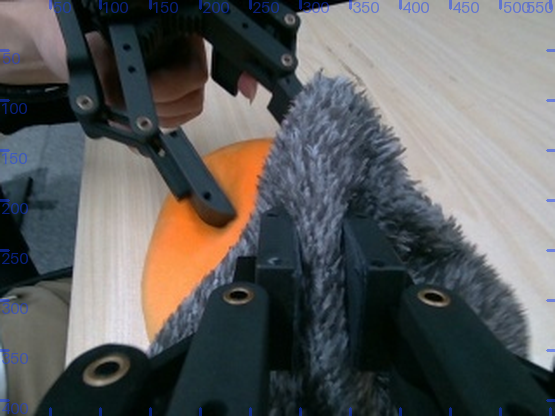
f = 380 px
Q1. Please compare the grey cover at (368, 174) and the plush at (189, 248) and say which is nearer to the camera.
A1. the grey cover

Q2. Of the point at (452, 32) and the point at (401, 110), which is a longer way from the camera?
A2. the point at (452, 32)

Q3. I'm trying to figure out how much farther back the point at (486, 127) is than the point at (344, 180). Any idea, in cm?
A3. 21.7 centimetres

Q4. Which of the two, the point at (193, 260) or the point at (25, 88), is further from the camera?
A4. the point at (25, 88)

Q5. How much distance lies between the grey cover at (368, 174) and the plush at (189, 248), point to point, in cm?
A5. 6.6 centimetres

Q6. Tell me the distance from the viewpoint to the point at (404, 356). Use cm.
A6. 6.6 centimetres

